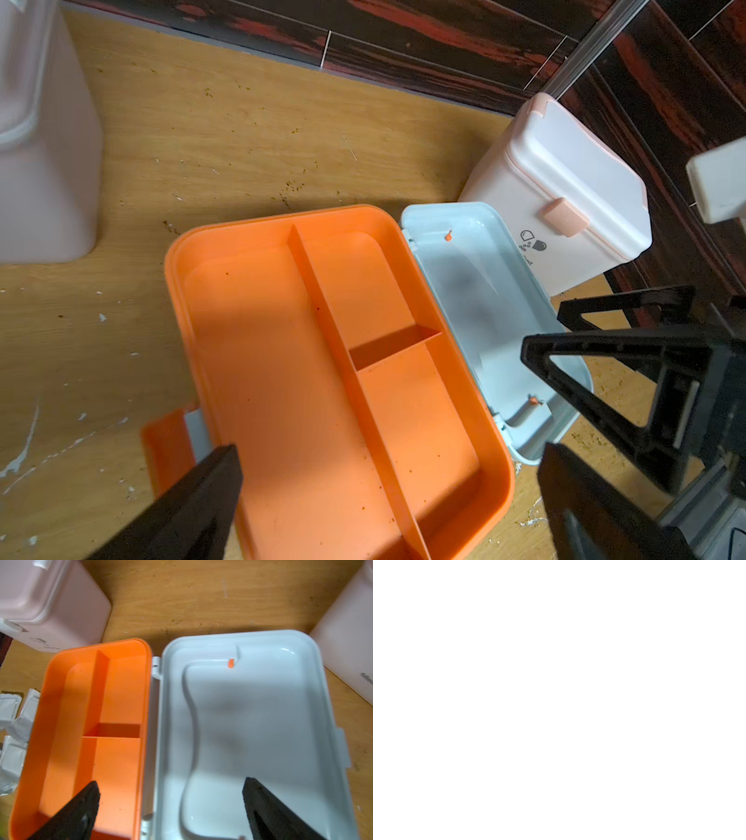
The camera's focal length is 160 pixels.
### Which way is the lid at <257, 717> from the gripper, left or right?
right

### How deep is the lid at <257, 717> relative to the fingertips, in the gripper's pointing direction?
~7.5 cm

